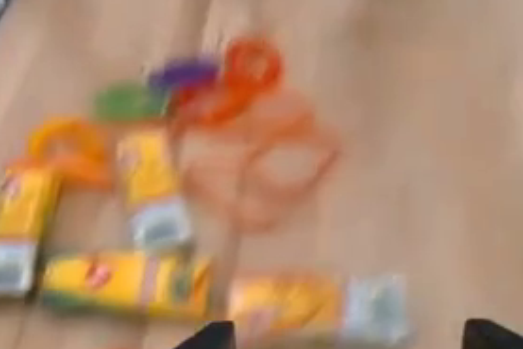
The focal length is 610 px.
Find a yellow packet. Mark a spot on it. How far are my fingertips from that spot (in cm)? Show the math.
Where the fingertips would meet: at (347, 344), depth: about 10.9 cm
Yellow packet: at (148, 283), depth: about 33.9 cm
Ahead = object depth - fingertip depth = 33.9 - 10.9 = 23.0 cm
Right of the fingertips: about -8.8 cm
Down from the fingertips: about 0.6 cm
Straight-line distance = sqrt(ahead^2 + right^2 + down^2) = sqrt(23.0^2 + (-8.8)^2 + 0.6^2) = 24.6 cm
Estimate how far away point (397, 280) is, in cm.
33.7
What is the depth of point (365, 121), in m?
0.434
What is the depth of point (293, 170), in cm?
40.9
